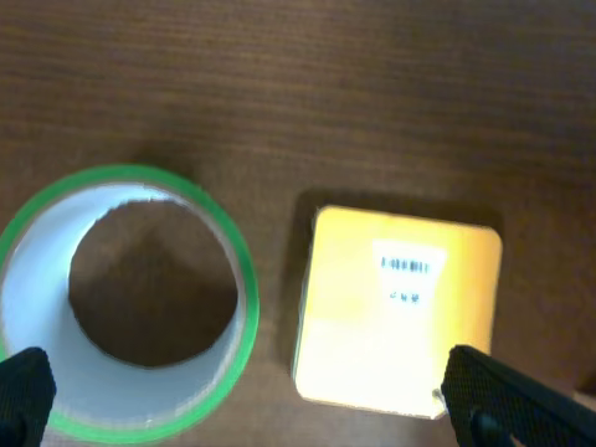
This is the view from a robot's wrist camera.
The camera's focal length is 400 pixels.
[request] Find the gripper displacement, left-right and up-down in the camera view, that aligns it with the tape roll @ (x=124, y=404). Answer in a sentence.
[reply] The alignment correction needed for the tape roll @ (x=124, y=404) in the gripper's frame is 45 millimeters to the left and 48 millimeters down.
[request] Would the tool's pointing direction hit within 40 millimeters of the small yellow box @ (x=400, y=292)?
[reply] no
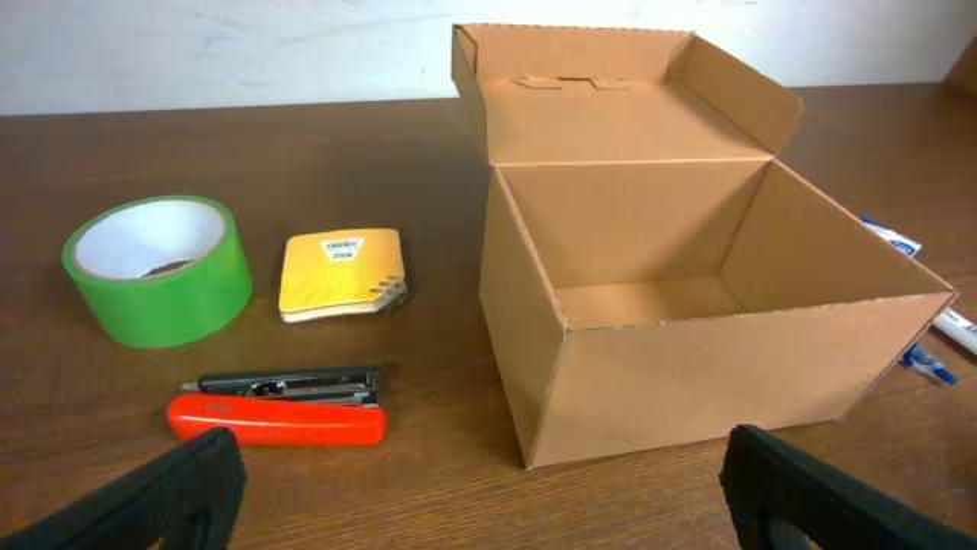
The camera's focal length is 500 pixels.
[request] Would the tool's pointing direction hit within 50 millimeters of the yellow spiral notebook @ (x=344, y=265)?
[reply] no
